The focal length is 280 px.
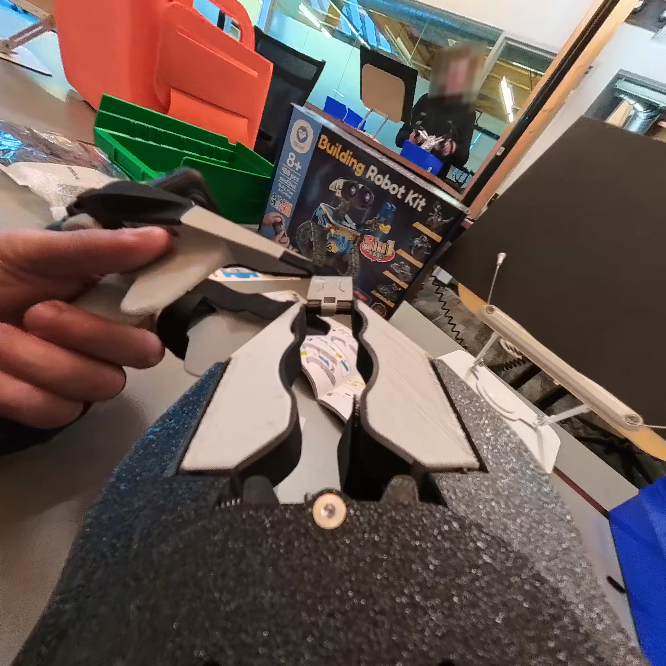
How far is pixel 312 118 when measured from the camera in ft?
1.427

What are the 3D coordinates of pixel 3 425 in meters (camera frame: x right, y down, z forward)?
(-0.145, 0.040, 0.123)

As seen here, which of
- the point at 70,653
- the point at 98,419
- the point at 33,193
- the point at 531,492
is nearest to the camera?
the point at 70,653

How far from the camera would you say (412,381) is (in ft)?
0.280

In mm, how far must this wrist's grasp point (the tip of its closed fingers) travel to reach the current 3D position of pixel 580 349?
374

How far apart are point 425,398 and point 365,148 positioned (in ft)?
1.518

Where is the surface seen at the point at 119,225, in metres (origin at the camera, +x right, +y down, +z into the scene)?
(-0.107, -0.054, 0.140)

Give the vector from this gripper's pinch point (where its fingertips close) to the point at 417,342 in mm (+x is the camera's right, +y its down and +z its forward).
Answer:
(161, 34, 379)

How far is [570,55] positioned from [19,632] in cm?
183.9

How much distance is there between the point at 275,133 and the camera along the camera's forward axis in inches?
47.90

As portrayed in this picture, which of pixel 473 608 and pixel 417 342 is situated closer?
pixel 473 608

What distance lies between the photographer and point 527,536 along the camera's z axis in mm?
51

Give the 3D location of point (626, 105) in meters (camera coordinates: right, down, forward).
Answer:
(3.042, -2.352, 2.895)

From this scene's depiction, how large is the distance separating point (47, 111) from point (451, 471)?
0.877 metres

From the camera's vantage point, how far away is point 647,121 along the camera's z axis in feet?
9.546

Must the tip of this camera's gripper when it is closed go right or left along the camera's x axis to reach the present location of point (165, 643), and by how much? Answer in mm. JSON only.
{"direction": "left", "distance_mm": 22}

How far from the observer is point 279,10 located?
443.0 cm

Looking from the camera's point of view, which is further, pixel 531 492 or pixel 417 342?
pixel 417 342

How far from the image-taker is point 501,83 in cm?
363.0

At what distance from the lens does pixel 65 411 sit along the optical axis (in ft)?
0.429

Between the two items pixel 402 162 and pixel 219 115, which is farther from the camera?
pixel 402 162

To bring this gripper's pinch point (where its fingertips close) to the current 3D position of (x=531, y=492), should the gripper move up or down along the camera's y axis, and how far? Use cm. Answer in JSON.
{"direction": "down", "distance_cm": 4.8}

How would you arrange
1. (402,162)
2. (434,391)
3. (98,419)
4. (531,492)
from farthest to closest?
(402,162)
(98,419)
(434,391)
(531,492)

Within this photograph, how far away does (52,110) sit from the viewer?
1.814 feet

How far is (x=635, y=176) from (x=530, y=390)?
258.0 cm

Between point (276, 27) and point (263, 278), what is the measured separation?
6.319m

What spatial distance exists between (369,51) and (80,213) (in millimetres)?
2215
